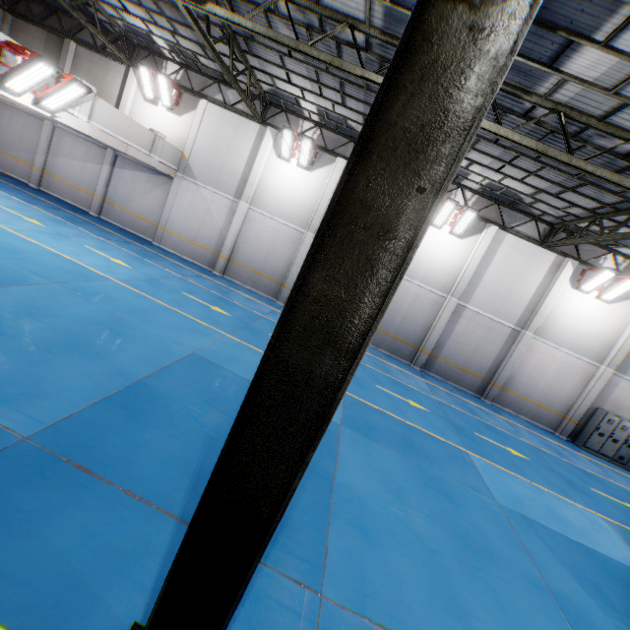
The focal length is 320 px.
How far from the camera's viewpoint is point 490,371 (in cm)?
1631

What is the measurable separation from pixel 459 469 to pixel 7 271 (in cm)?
1214

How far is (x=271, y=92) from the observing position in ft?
48.3

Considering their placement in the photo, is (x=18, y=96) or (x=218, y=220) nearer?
(x=18, y=96)

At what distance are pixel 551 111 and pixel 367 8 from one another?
16.9 feet

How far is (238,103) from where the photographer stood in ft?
52.7

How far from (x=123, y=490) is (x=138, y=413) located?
4.83ft

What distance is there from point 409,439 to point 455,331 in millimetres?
9483

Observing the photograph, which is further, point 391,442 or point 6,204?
point 6,204

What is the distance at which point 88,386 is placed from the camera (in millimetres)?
5133

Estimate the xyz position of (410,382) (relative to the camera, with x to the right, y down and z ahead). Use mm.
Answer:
(4187, 2942, 13742)

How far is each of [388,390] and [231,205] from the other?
40.7 feet

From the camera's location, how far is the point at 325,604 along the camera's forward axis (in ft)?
11.6

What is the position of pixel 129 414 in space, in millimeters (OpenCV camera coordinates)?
(-2908, 1566, 4938)

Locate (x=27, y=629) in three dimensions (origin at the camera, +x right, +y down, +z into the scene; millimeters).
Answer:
(-2216, 2420, 2424)

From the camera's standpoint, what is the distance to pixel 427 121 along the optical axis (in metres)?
1.27

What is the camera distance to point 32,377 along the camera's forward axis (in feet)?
15.8

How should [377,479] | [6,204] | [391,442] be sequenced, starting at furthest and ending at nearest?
[6,204]
[391,442]
[377,479]

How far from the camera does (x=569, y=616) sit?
16.2ft

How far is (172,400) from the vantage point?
5.72m

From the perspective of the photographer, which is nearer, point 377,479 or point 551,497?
point 377,479

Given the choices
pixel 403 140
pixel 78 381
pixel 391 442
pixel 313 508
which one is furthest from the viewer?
pixel 391 442

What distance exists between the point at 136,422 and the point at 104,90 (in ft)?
66.8
